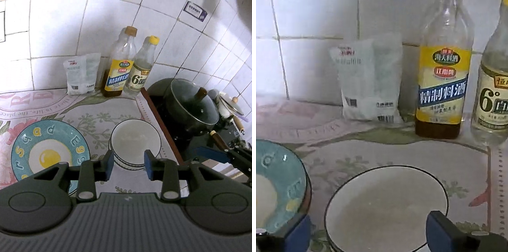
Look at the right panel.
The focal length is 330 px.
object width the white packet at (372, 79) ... 4.2 inches
